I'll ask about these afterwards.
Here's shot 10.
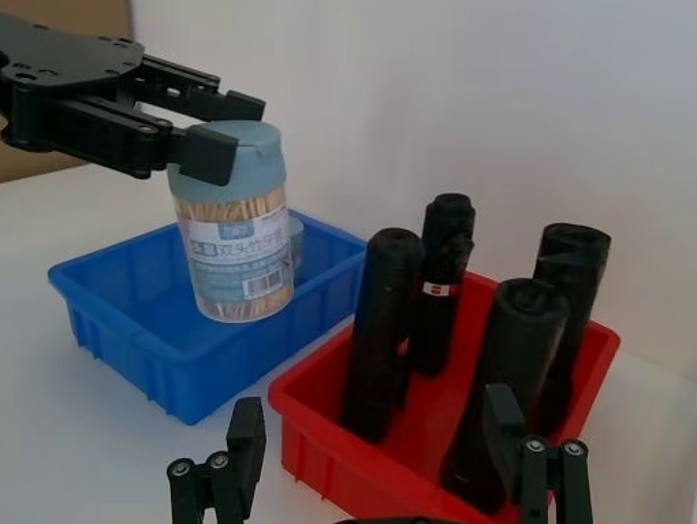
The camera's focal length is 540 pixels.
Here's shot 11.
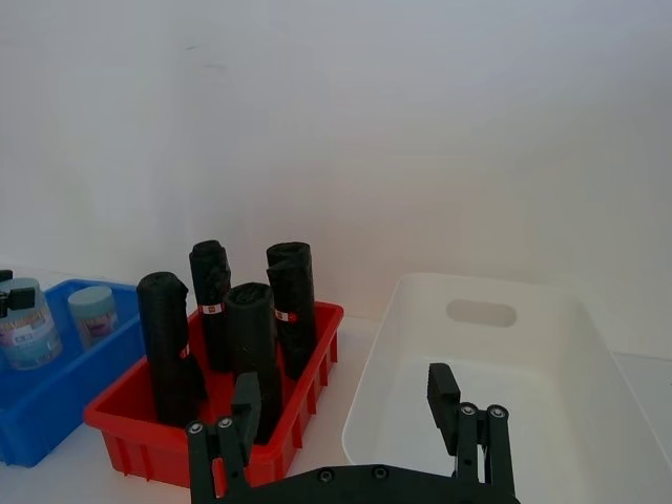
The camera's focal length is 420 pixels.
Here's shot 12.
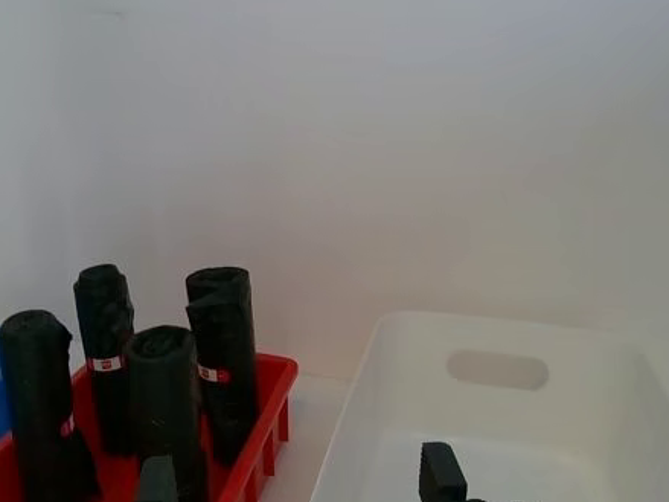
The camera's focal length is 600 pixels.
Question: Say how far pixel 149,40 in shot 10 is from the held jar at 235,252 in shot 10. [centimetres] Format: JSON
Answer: {"value_cm": 72.7}

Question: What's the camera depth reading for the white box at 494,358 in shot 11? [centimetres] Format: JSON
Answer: {"value_cm": 49.4}

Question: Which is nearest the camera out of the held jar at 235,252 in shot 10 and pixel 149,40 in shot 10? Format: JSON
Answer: {"value": "held jar at 235,252 in shot 10"}

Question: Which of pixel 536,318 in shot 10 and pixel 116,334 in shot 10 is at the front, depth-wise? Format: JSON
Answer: {"value": "pixel 536,318 in shot 10"}

